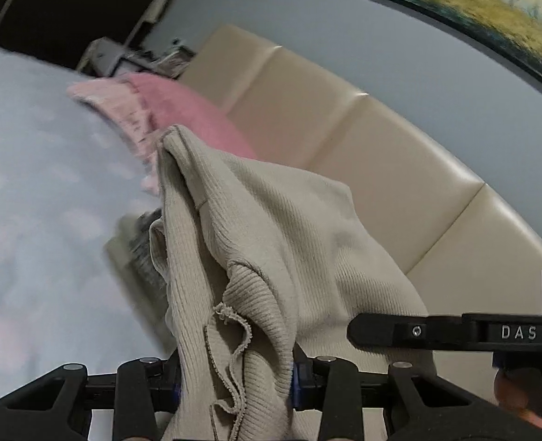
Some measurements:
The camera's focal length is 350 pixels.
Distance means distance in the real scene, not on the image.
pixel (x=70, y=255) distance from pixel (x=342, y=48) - 47.2 inches
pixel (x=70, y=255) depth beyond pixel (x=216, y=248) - 11.0 inches
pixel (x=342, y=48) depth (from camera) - 47.8 inches
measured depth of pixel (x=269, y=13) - 57.1 inches
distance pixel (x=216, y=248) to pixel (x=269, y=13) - 64.8 inches
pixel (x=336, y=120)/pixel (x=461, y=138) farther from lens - pixel (x=336, y=120)
